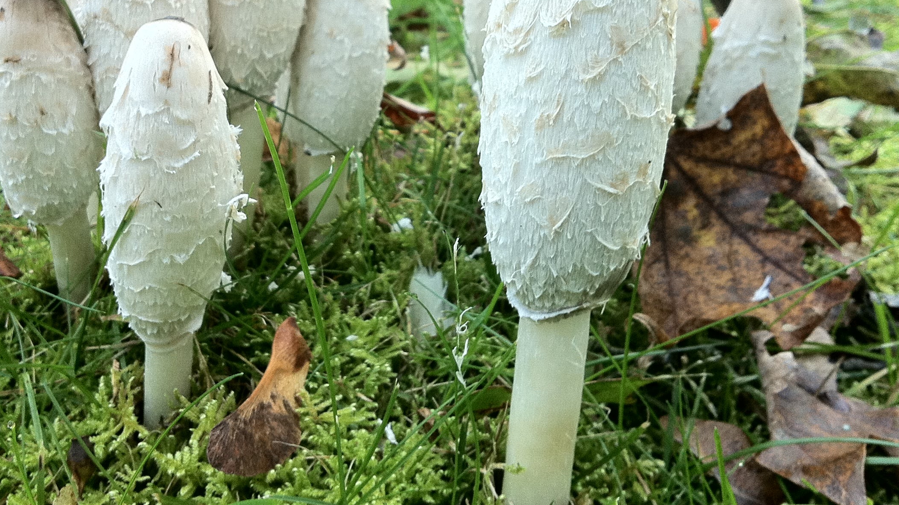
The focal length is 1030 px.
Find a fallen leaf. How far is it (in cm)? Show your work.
Position in the image: (735, 231)
Edges: (737, 102), (737, 313)
Apparent size = 313 - 102 = 211 px
Real size ≈ 5.6 cm
Distance = focal length × real size / apparent size = 1030 × 5.6 / 211 = 27.3 cm
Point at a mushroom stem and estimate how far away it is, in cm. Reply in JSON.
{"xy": [544, 419], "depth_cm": 21.8}
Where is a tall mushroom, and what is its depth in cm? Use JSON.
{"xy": [573, 107], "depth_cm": 18.9}
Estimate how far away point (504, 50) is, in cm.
19.5
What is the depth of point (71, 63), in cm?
23.6
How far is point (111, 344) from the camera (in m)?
0.252
